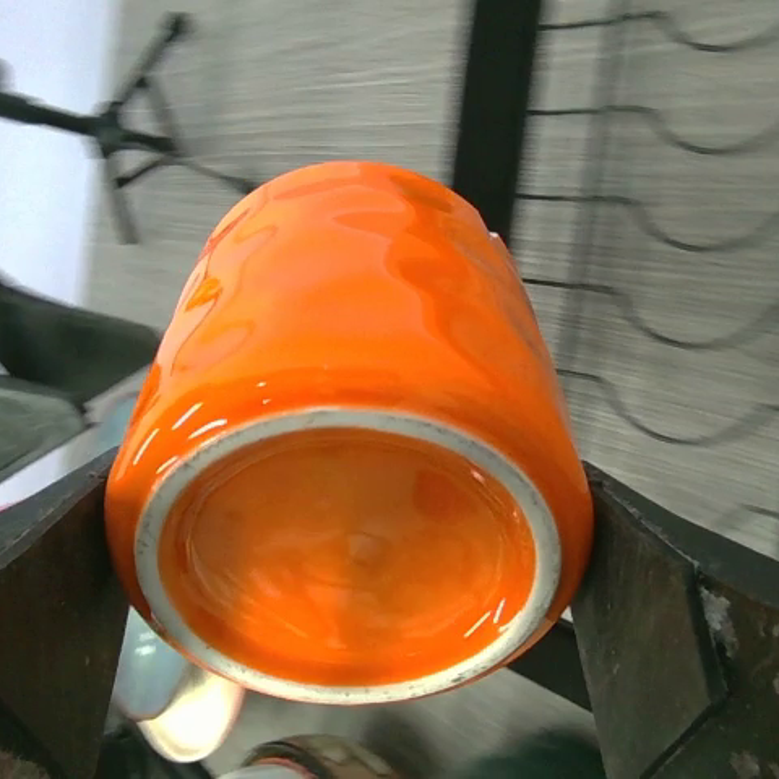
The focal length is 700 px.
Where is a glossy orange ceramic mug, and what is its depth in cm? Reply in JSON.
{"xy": [351, 507], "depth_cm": 11.3}
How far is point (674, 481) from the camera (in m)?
0.28
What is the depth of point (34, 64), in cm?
70.7
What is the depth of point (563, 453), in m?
0.10
